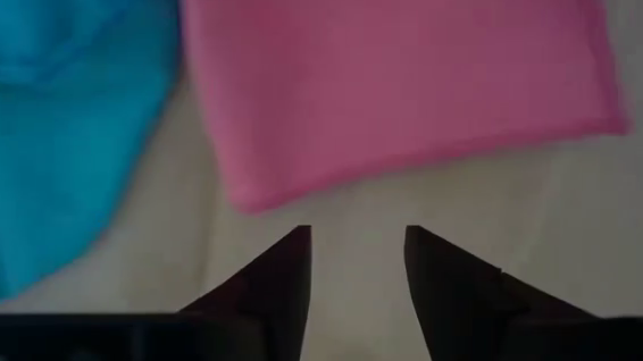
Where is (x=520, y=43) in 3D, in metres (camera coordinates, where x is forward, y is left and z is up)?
(0.133, -0.074, 0.051)

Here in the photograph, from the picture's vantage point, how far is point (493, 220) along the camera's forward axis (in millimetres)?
153

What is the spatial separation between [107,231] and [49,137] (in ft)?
0.171

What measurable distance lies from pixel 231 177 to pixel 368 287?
80mm

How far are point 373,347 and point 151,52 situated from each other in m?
0.165

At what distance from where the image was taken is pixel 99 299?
197mm

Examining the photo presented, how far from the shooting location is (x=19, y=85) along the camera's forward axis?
147mm

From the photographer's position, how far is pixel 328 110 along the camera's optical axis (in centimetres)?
15.2

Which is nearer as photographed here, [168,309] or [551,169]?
[551,169]

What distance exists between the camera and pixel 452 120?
143mm

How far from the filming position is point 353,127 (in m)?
0.151

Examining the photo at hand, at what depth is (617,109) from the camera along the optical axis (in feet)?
0.439

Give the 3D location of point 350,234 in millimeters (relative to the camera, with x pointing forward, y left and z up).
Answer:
(165, -13, -24)

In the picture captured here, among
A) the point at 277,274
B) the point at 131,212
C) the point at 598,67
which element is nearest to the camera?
the point at 277,274

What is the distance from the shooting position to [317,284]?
174mm

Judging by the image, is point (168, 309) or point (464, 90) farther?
point (168, 309)

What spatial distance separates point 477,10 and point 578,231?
0.098m

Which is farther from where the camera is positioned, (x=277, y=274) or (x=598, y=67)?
(x=598, y=67)

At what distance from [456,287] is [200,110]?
5.15 inches

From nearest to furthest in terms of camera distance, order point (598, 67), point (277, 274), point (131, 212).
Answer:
point (277, 274), point (598, 67), point (131, 212)

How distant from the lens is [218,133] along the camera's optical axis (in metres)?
0.154

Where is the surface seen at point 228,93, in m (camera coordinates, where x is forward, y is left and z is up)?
(0.150, 0.037, 0.035)

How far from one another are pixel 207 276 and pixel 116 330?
156 millimetres
